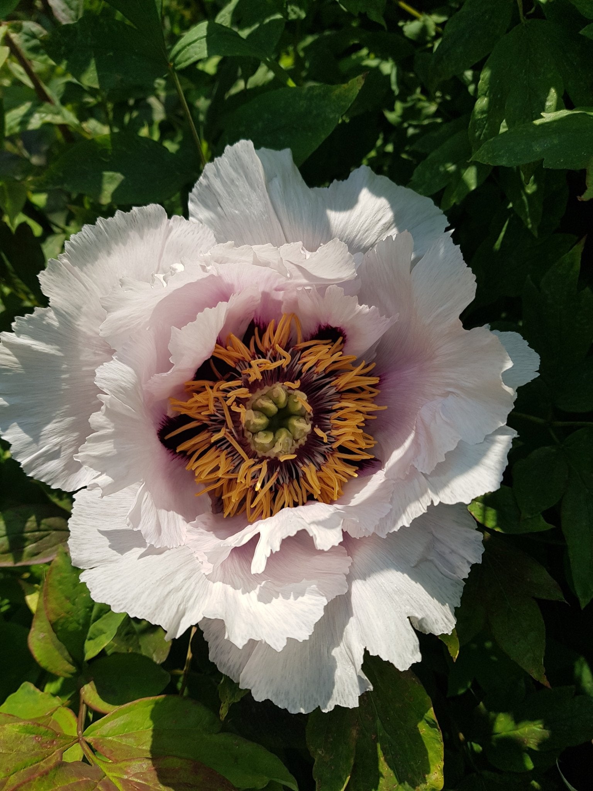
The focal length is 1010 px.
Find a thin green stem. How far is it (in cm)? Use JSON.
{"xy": [188, 116], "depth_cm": 36.6}
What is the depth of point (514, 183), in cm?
35.2
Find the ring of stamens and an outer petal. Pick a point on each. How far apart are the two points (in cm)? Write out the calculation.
Ring of stamens: at (275, 421), depth ≈ 37.5 cm
Outer petal: at (191, 587), depth ≈ 31.4 cm
Difference in the image plane ≈ 5.5 cm
Depth difference = 37.5 - 31.4 = 6.1 cm
Straight-line distance = √(difference in the image plane² + depth difference²) = √(5.5² + 6.1²) = 8.2 cm
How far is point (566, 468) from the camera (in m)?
0.346
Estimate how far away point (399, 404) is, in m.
0.342
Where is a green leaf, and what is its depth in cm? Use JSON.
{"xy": [119, 170], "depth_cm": 37.0}
